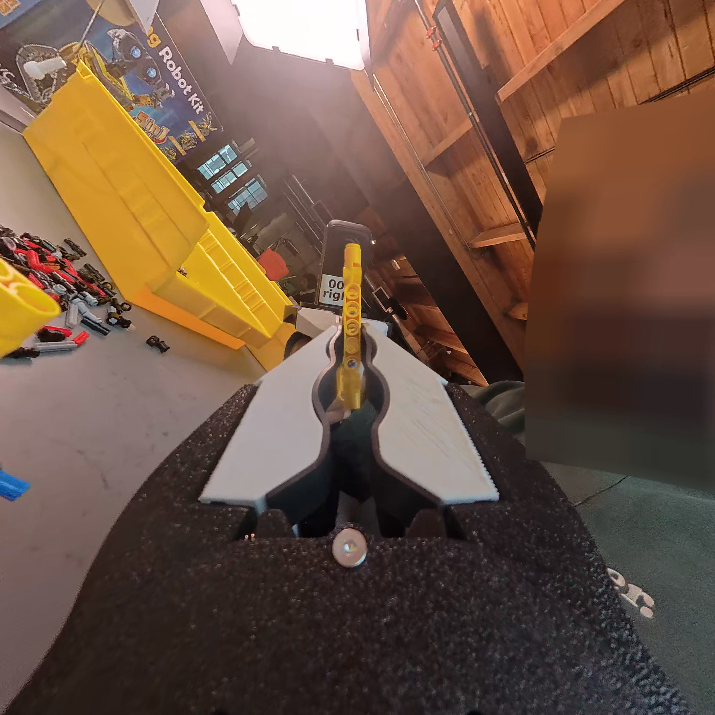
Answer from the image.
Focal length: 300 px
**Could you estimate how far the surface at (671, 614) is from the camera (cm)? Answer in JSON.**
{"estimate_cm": 16.8}

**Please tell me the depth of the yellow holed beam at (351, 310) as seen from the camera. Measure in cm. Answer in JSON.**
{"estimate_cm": 13.1}

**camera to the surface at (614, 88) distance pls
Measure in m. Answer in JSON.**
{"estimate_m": 2.081}

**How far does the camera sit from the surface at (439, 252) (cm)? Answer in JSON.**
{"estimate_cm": 423.2}

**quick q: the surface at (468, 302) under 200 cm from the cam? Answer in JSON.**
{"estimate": false}

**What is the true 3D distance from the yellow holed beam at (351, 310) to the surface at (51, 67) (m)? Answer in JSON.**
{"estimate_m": 0.310}

